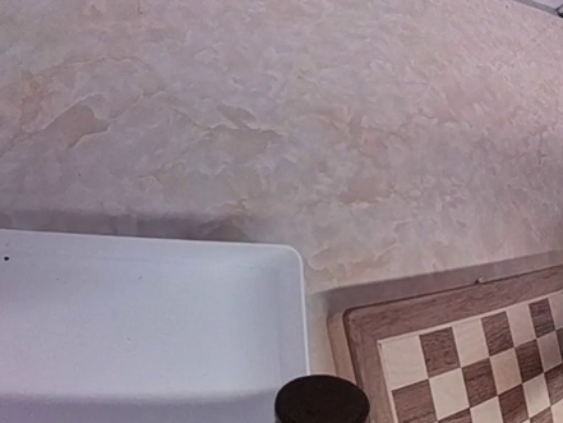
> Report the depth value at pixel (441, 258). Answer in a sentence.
The depth of pixel (441, 258) is 13.4 in.
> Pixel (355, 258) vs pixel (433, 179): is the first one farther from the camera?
No.
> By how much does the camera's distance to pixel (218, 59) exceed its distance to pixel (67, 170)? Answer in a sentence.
Along the optical axis, pixel (218, 59) is offset behind pixel (67, 170) by 2.8 in.
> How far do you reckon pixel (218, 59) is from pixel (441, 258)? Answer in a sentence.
The real-world distance between pixel (218, 59) and pixel (441, 258) is approximately 9.1 in.
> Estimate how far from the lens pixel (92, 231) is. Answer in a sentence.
Pixel (92, 231) has a depth from the camera of 10.0 in.
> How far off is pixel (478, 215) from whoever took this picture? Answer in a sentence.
Along the camera's viewing axis, pixel (478, 215) is 14.7 in out.
